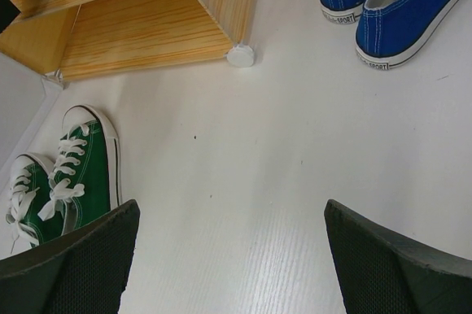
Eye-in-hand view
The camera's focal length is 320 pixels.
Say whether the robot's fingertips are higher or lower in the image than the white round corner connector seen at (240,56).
The robot's fingertips are lower in the image.
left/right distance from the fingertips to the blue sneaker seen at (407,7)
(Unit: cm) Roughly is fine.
It comes to 17 centimeters right.
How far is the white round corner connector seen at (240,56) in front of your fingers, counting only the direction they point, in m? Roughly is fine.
That'd be 0.30 meters.
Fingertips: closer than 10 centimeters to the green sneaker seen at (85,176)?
no
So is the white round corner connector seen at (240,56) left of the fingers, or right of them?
Right for the white round corner connector seen at (240,56).
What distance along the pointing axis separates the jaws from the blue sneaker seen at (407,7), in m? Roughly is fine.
About 0.22 meters along the axis.
